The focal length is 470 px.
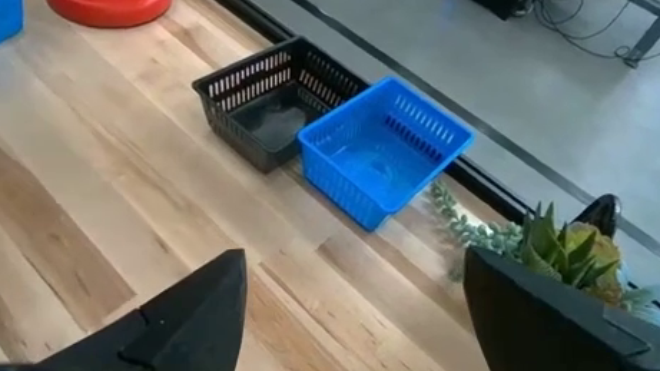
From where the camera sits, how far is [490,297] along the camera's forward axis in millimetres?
94

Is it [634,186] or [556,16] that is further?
[556,16]

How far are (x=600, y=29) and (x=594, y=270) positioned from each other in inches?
122.64

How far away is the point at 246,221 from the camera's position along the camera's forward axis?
0.416 metres

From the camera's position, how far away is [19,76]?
0.463 m

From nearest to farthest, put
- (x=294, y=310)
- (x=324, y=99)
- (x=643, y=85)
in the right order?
(x=294, y=310) < (x=324, y=99) < (x=643, y=85)

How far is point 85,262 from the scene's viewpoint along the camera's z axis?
0.356 m

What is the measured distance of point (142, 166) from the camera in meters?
0.427

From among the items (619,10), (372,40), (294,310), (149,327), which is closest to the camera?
(149,327)

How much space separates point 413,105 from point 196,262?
0.906 ft

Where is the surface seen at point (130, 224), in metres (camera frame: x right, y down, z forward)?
(-0.168, 0.033, 0.387)

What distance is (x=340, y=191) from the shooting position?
42.8 cm

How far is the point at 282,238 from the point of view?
41.4 centimetres

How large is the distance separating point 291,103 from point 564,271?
327 mm

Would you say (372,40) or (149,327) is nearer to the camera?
(149,327)

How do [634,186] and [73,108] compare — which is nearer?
[73,108]

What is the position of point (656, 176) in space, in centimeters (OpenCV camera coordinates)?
(147.4, -3.8, 214.7)

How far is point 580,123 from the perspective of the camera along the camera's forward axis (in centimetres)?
228.2

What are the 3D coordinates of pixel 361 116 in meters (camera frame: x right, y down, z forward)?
(0.032, -0.072, 0.493)

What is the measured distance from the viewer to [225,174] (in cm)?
44.5

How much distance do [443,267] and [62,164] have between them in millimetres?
358

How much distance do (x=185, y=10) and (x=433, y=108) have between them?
344 mm

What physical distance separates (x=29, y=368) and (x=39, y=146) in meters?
0.450
